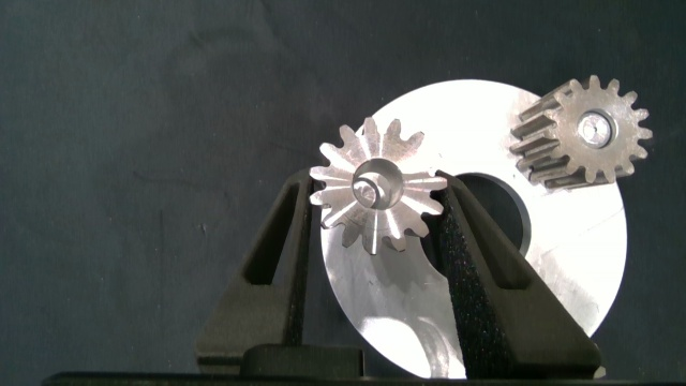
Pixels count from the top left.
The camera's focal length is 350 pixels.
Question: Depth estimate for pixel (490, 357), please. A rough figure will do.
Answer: 7 centimetres.

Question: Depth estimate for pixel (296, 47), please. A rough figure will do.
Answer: 17 centimetres.

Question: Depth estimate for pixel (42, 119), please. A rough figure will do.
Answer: 17 centimetres.

